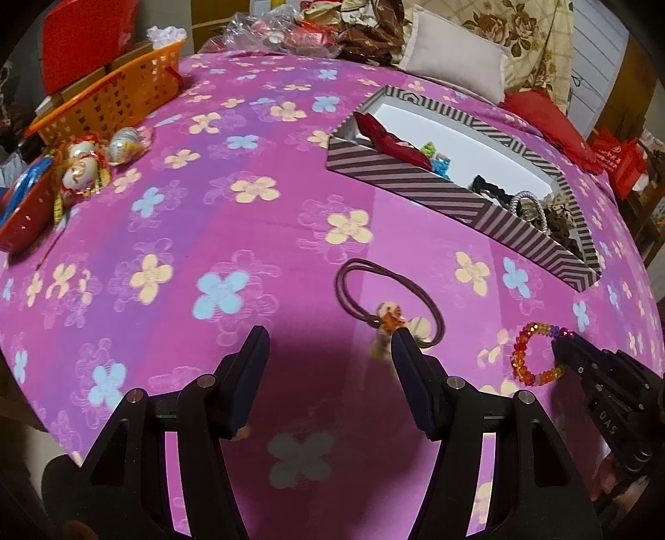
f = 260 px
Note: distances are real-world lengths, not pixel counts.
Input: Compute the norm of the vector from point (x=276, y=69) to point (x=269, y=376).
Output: 593 millimetres
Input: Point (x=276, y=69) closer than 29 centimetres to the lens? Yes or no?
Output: No
